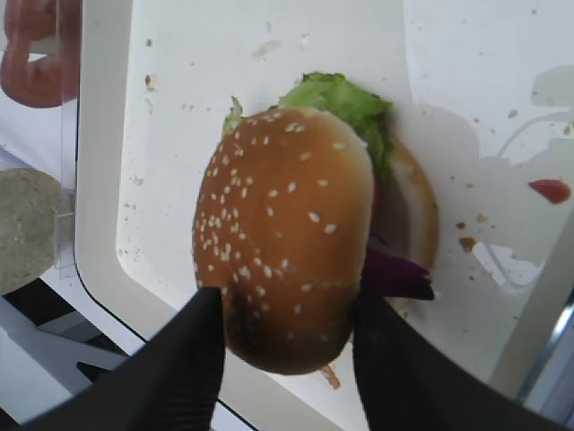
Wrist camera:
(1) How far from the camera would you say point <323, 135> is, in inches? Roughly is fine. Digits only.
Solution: 4
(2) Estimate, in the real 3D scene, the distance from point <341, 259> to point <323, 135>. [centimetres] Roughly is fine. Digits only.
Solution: 3
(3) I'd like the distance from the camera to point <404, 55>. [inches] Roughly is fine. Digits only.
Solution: 6
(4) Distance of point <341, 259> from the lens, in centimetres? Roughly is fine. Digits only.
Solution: 10
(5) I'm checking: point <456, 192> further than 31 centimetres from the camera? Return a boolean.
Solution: False
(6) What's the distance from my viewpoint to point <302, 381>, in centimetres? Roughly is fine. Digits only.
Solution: 23
